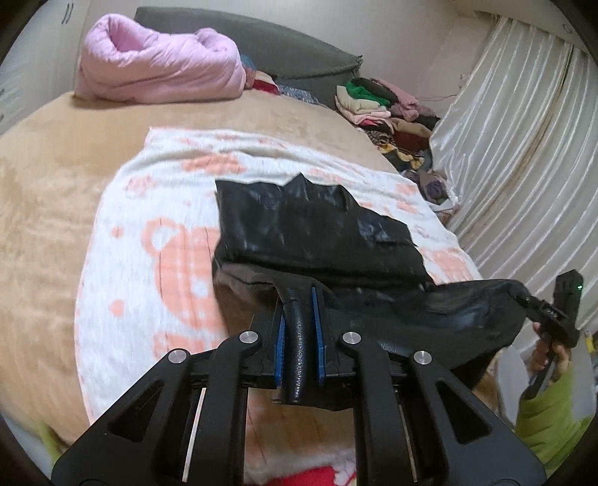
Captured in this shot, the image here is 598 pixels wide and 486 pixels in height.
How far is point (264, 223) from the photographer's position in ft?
1.142

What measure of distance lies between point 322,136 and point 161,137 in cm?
73.1

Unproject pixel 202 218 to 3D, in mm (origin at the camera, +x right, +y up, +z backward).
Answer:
(-157, 34, -352)

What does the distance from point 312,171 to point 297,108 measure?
37.08 inches

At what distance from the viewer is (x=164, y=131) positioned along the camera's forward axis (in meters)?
0.502

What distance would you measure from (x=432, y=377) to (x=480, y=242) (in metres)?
1.971

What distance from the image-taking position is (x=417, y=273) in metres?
0.413

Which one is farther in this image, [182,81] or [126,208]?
[182,81]

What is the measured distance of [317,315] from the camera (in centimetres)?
9.3

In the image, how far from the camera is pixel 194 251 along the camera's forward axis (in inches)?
11.97

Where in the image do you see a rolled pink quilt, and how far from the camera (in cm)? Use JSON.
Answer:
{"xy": [161, 67], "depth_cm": 55.7}

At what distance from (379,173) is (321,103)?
53.16 inches

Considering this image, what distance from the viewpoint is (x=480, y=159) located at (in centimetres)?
143.2

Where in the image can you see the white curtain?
(523, 157)

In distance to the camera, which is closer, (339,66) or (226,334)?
(226,334)

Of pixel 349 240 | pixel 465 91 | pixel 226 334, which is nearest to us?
pixel 226 334

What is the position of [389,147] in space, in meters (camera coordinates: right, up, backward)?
(0.738, 0.759, -1.692)

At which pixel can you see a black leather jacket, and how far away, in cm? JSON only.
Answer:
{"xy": [318, 232], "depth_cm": 39.3}

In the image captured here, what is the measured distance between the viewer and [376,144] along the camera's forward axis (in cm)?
165.6

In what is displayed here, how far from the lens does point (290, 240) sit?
35.0cm
